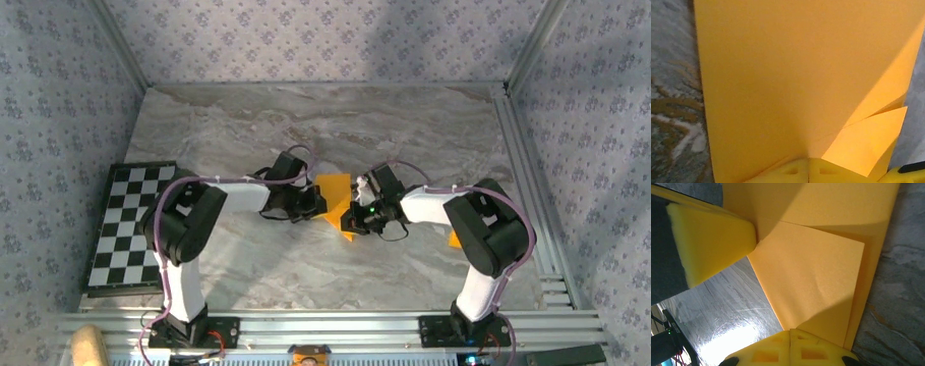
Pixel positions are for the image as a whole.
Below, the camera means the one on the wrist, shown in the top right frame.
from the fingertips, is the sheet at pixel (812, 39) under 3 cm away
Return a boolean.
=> false
